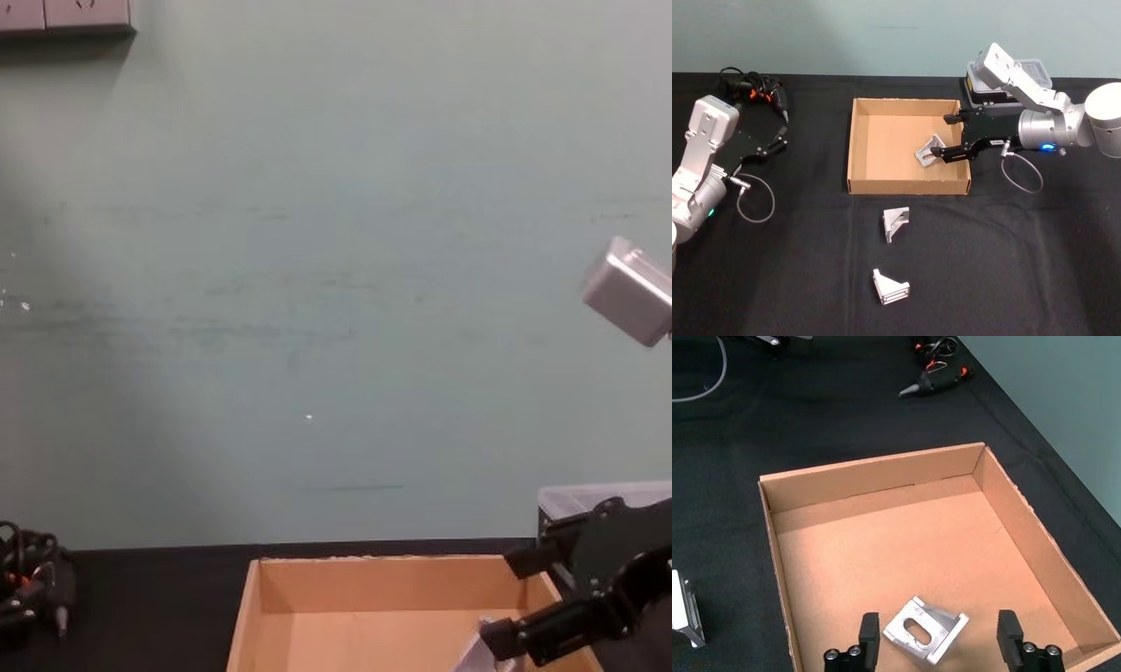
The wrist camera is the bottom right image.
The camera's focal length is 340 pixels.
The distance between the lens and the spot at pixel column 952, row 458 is 316 millimetres.
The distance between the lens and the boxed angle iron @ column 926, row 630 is 234 millimetres.
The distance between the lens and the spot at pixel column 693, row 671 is 207 millimetres.
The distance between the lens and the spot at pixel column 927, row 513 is 308 millimetres.
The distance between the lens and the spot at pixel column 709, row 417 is 337 millimetres.
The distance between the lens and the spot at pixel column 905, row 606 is 241 millimetres.
